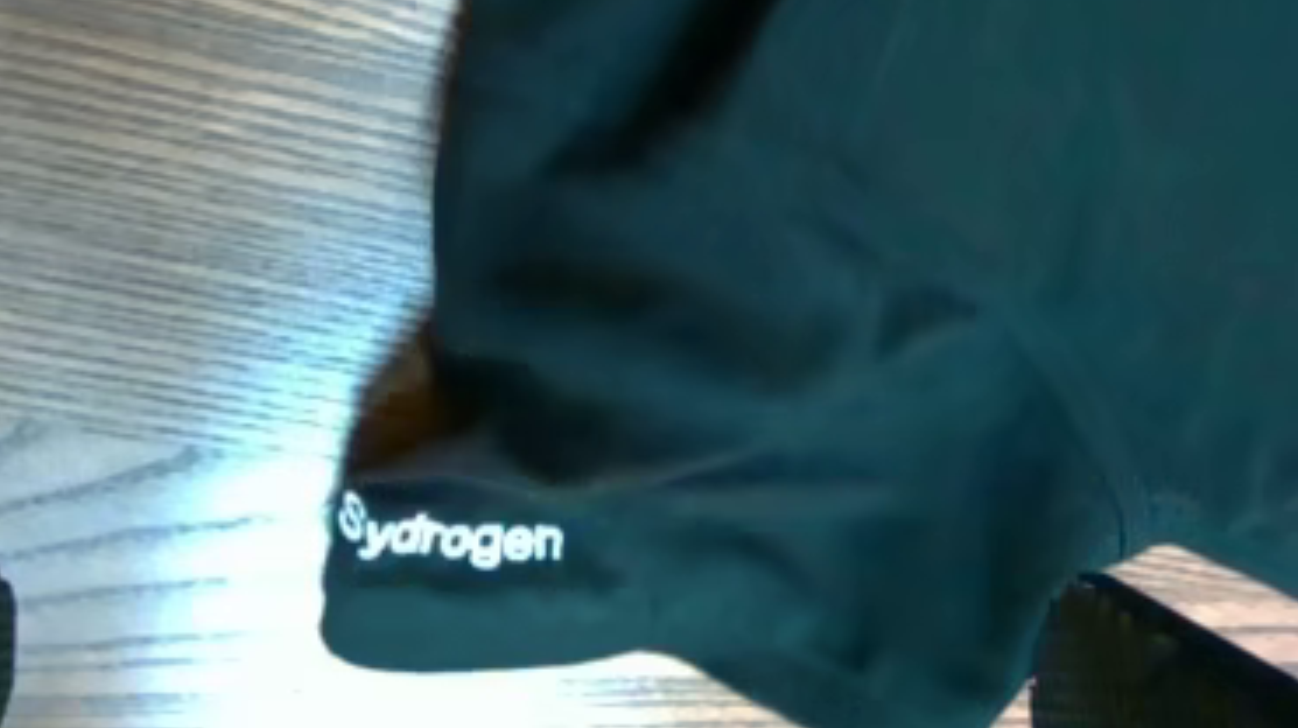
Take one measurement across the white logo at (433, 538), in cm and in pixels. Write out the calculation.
Actual span ≈ 4.7 cm
Edge pixels: (338, 523), (560, 558)
Span in the image = sqrt((560 - 338)^2 + (558 - 523)^2) = 225 px
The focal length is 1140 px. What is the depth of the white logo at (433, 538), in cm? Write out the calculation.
Depth = focal length * actual span / span in the image = 1140 * 4.7 / 225 = 23.8 cm
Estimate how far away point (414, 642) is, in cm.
23.9
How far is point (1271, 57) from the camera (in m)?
0.232
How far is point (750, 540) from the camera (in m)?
0.250
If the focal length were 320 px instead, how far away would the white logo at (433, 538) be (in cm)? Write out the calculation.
Depth = focal length * actual span / span in the image = 320 * 4.7 / 225 = 6.7 cm
